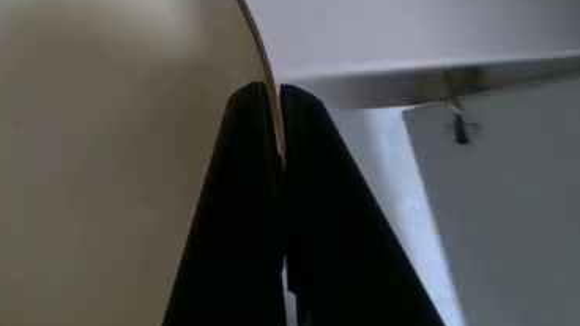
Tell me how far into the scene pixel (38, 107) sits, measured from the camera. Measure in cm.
16.7 centimetres
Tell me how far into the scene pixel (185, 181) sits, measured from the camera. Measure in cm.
16.4 centimetres
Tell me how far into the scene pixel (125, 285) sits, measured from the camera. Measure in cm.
17.3 centimetres
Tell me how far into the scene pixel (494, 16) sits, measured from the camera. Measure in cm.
26.6 centimetres
